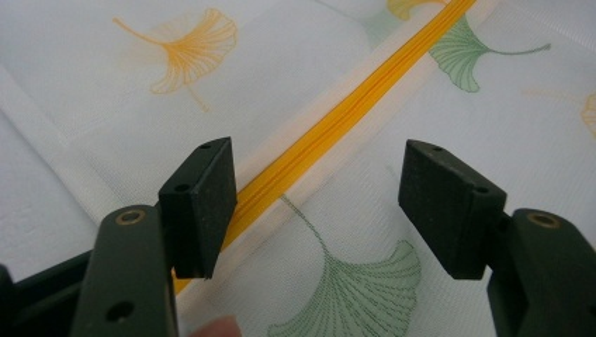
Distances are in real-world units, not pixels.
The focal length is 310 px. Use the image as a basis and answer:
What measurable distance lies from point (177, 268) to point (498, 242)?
76 millimetres

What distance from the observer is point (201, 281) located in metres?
0.102

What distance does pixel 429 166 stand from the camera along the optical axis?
83 mm

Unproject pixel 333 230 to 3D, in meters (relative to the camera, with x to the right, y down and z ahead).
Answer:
(0.013, 0.023, 0.111)

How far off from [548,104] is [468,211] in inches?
4.20

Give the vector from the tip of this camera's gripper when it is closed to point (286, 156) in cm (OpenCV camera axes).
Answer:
(-0.9, 0.0, 1.3)

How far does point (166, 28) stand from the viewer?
13.8cm

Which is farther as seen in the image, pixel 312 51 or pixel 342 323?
pixel 312 51

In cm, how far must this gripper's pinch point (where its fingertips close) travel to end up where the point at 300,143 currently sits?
1.7

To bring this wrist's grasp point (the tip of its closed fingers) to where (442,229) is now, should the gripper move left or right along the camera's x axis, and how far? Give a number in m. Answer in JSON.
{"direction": "right", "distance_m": 0.033}

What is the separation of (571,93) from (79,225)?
0.213 m

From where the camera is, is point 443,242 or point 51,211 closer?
point 443,242

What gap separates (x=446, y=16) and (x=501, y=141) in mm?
71

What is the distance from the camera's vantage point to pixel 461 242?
7.2 centimetres

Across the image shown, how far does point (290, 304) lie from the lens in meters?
0.101

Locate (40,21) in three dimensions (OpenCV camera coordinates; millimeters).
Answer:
(-113, -64, 132)

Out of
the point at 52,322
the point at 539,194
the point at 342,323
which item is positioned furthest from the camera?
the point at 539,194

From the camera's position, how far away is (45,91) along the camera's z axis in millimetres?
125

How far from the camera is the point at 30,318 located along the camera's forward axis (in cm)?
6.1

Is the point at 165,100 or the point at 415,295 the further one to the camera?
the point at 165,100

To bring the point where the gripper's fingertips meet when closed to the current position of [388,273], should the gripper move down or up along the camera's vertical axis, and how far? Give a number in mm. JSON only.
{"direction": "down", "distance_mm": 41}

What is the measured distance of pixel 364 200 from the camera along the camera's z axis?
11.6cm

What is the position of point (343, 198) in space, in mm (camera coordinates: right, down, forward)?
(17, 11, 116)

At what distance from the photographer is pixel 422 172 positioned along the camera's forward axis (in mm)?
86

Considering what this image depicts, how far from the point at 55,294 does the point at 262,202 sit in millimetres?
64

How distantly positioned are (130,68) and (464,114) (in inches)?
5.76

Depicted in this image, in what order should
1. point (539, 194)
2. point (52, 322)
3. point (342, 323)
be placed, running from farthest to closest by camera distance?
point (539, 194) → point (342, 323) → point (52, 322)
